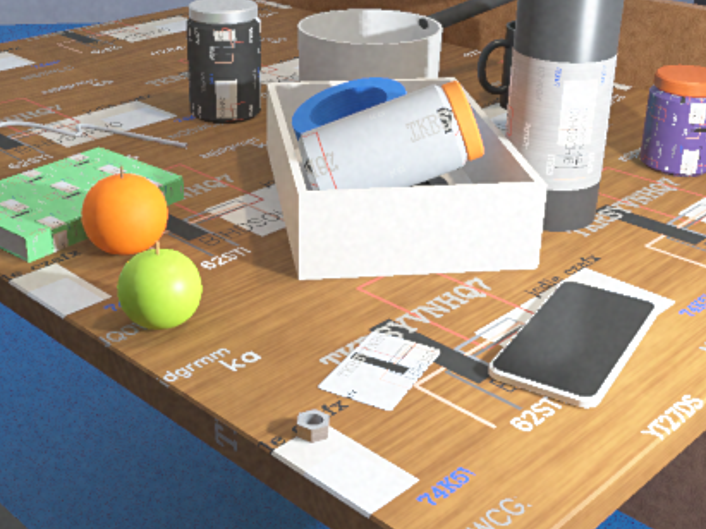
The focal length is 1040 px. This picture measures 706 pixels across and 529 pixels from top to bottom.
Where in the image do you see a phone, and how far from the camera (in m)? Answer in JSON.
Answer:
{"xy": [574, 344], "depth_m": 0.751}

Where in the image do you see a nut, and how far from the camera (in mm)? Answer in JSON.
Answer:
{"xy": [313, 426], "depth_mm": 649}

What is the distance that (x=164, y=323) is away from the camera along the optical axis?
2.452 feet

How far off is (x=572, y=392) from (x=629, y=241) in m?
0.27

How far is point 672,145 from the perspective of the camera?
3.439 feet

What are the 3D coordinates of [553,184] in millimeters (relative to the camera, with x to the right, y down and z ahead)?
(176, -70, 920)

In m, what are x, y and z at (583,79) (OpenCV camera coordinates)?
(0.193, -0.155, 0.878)

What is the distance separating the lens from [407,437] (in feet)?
2.17

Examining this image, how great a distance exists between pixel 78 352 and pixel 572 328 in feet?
1.21

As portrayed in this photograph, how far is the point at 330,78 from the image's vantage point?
1175 millimetres

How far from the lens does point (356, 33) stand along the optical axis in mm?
1304

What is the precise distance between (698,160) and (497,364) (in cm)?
44.5

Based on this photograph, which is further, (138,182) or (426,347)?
(138,182)

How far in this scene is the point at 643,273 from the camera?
871 mm

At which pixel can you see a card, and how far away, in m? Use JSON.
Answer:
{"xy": [380, 371], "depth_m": 0.724}

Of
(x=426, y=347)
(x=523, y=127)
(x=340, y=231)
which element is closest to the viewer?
(x=426, y=347)

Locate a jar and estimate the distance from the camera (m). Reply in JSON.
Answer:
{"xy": [394, 141], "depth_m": 0.859}

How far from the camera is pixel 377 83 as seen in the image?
100.1 centimetres

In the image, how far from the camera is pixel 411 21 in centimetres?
128.0

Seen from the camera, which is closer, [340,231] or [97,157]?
[340,231]

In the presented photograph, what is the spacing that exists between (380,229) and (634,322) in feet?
0.67
